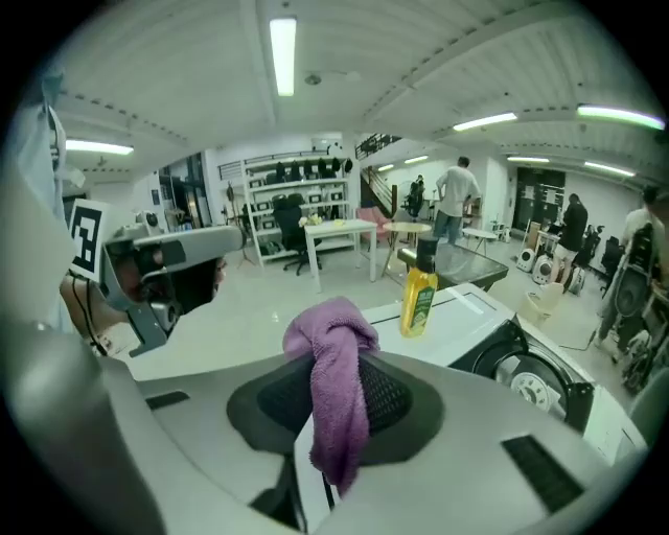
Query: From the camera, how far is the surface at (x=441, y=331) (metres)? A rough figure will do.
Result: 0.31
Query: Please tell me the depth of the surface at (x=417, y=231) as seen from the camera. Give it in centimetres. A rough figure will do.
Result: 163
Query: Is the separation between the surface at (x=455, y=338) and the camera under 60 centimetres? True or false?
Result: true
